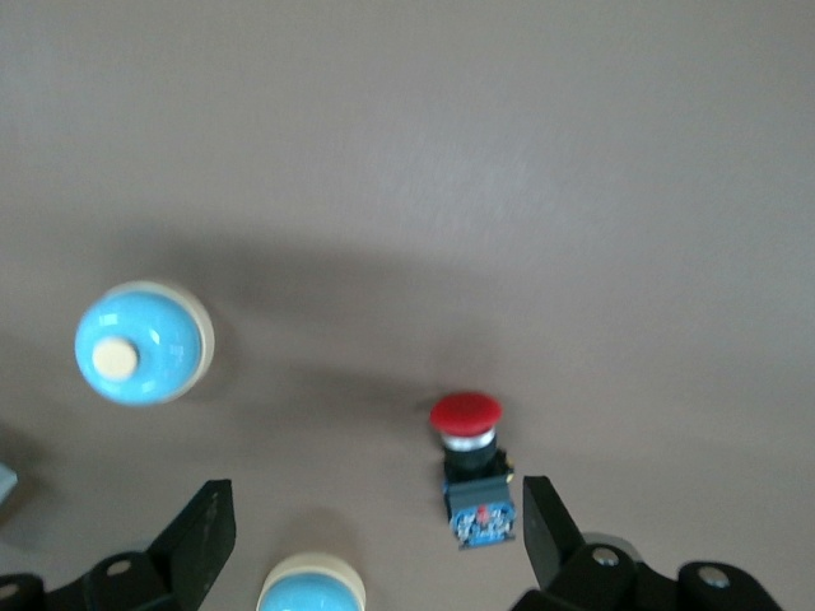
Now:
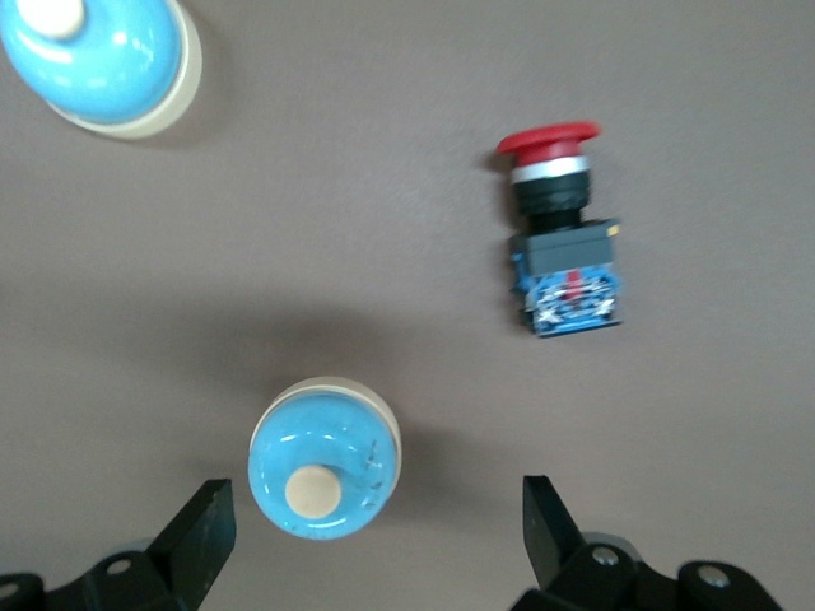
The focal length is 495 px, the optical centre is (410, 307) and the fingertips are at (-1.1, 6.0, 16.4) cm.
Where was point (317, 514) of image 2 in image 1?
out of view
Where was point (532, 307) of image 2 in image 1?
[454, 529]
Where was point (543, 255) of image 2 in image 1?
[459, 496]
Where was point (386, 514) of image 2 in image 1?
out of view
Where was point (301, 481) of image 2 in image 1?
out of view
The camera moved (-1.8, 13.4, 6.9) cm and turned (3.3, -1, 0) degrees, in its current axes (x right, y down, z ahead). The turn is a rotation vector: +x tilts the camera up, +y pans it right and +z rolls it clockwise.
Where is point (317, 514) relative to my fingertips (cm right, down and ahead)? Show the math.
Match in image 1: out of view, so can't triangulate
Depth by eye ≈ 17.8 cm
Right of the camera = (x − centre x) × depth ÷ focal length = (317 − 410) × 17.8 ÷ 495 = -3.3 cm
Down from the camera = (y − centre y) × depth ÷ focal length = (514 − 307) × 17.8 ÷ 495 = 7.4 cm
Offset = (right, down, depth) − fingertips = (-3.3, 7.4, 17.8) − (-1.1, 6.0, 16.4) = (-2.2, 1.4, 1.4) cm
Would closing now pinch that exact spot? maybe
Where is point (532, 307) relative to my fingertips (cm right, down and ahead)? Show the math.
Match in image 1: (454, 529)
Lens distortion: small
With the camera's turn undone = (454, 529) rotated by (-3.3, 1, 0) degrees = (464, 565)
Disparity in y = 565 − 307 = 258 px
Pixels from centre = 565 − 307 = 258 px
Depth = (focal length × move down − pixels from centre × move ahead) ÷ disparity = (495 × 13.4 − 258 × 6.9) ÷ 258 = (6633 − 1780.2) ÷ 258 = 4852.8 ÷ 258 = 18.8 cm
Right of the camera = (x − centre x) × depth ÷ focal length = (532 − 410) × 18.8 ÷ 495 = 4.6 cm
Down from the camera = (y − centre y) × depth ÷ focal length = (307 − 307) × 18.8 ÷ 495 = 0.0 cm
Offset = (right, down, depth) − fingertips = (4.6, 0.0, 18.8) − (-1.1, 6.0, 16.4) = (5.7, -6.0, 2.4) cm
Would closing now pinch that exact spot? no
